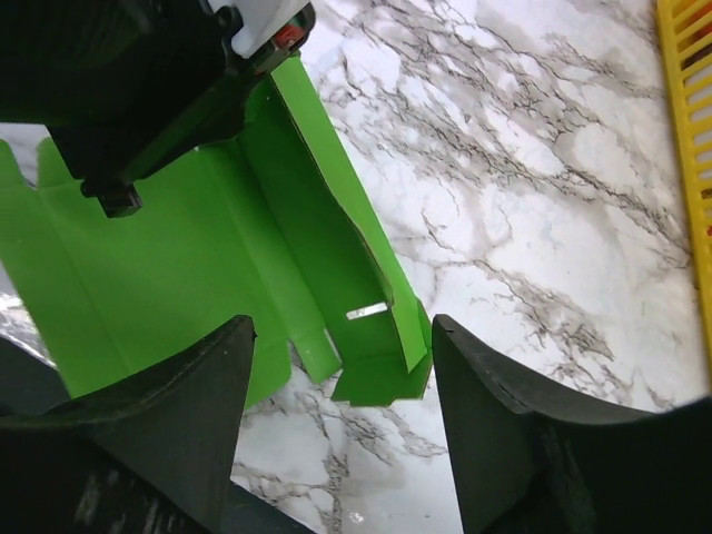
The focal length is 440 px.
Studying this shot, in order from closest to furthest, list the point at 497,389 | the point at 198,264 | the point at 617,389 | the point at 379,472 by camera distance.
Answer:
the point at 497,389, the point at 198,264, the point at 379,472, the point at 617,389

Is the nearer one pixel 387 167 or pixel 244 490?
pixel 244 490

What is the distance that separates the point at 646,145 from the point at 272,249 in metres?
0.313

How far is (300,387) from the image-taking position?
0.257 m

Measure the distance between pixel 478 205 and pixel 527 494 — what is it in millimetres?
253

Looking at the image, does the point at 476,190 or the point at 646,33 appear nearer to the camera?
the point at 476,190

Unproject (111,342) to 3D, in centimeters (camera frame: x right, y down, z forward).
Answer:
(-11.3, 3.3, 19.9)

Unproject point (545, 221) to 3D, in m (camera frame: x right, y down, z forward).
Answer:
(0.136, -0.034, 0.316)

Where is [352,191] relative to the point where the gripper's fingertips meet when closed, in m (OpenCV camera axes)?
(0.003, -0.054, 0.045)

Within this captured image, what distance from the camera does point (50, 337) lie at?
0.607 feet

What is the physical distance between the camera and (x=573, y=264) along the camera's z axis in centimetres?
32.0

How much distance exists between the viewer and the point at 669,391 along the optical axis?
33.8 centimetres

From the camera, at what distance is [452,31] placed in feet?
1.003

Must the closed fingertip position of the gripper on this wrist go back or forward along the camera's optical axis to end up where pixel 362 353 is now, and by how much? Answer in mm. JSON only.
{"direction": "forward", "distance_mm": 100}

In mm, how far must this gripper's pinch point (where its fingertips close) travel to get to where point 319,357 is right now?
117

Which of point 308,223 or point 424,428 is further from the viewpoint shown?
point 424,428

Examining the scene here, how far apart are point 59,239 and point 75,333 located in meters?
0.042

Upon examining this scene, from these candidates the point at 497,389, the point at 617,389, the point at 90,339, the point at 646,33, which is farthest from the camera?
the point at 646,33

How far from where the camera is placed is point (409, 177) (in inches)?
11.31

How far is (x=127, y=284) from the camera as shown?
208 mm

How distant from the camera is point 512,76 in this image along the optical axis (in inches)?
12.51

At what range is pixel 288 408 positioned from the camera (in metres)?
0.254

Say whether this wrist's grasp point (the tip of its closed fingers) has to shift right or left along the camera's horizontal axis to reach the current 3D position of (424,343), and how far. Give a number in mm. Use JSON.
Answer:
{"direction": "right", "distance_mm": 37}

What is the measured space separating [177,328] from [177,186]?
7.7 centimetres

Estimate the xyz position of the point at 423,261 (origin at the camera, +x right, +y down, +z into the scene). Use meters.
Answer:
(0.042, -0.005, 0.285)

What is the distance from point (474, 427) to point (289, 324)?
6.80 inches

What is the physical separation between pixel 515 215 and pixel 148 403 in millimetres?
281
